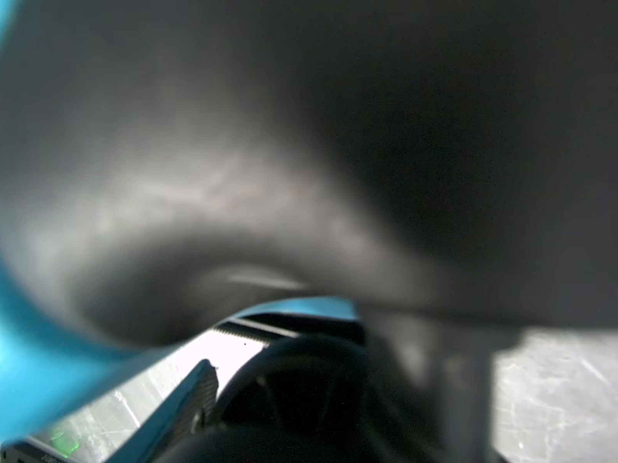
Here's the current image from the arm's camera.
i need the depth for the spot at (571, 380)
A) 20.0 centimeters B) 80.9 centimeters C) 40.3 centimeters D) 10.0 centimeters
A
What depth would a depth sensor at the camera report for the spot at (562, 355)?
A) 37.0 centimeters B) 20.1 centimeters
B
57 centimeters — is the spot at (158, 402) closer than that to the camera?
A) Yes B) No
A
